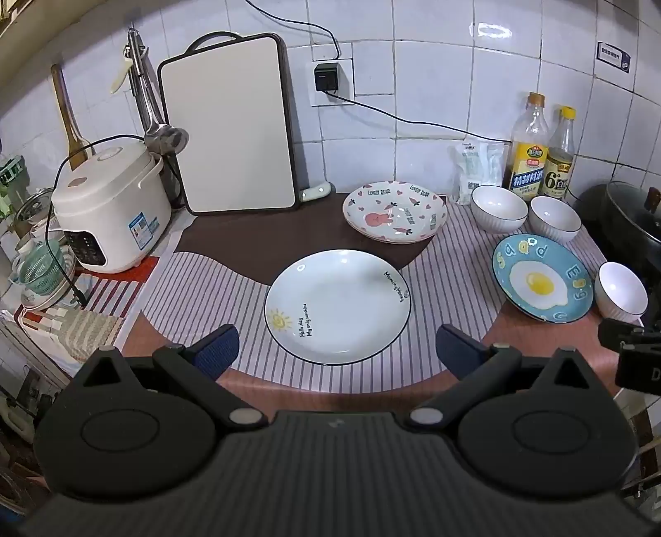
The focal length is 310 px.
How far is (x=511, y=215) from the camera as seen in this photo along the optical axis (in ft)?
1.913

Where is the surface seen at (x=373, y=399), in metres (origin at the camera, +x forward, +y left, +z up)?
(0.369, -0.049, -0.188)

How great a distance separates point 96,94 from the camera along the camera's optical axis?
53.6cm

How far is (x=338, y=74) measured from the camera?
530 millimetres

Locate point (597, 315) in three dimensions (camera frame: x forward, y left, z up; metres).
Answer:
(0.413, -0.491, -0.113)

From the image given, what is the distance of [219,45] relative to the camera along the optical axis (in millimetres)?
467

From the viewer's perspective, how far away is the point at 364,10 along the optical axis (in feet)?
1.401

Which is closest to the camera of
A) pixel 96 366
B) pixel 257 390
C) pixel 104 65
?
pixel 96 366

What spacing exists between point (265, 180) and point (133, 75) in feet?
1.371

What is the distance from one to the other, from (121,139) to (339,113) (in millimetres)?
565

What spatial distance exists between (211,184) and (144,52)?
1.225 feet

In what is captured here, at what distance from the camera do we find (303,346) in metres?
0.429

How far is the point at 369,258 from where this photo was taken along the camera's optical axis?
516 millimetres

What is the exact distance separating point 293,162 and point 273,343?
1.237 ft

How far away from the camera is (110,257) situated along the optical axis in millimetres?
532

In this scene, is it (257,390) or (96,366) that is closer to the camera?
(96,366)

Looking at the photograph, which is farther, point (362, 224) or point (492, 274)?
point (362, 224)

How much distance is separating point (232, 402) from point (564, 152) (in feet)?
2.498

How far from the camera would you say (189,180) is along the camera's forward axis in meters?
0.666

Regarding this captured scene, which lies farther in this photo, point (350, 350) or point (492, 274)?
point (492, 274)

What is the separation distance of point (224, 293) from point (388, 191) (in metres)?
0.430

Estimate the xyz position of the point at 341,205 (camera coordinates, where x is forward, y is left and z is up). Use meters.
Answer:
(0.695, -0.013, 0.113)

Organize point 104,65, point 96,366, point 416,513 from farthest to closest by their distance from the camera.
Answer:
point 104,65 > point 96,366 > point 416,513
